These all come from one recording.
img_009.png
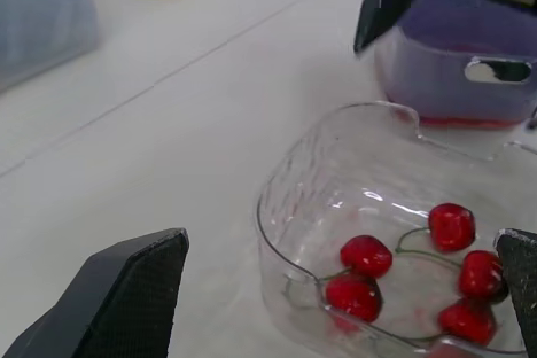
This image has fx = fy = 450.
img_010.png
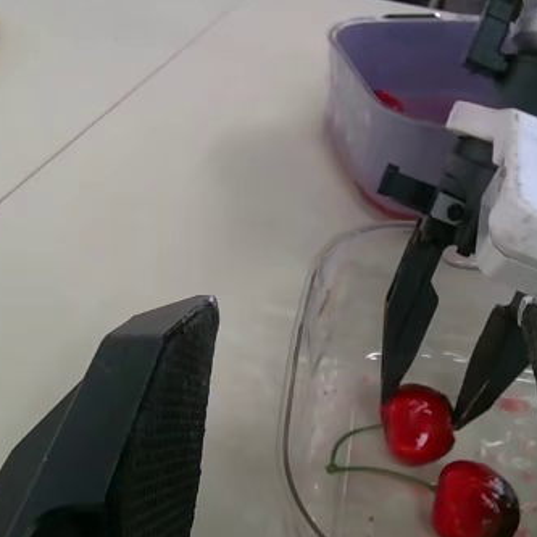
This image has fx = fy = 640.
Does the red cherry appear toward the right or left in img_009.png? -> right
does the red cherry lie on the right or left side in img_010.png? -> right
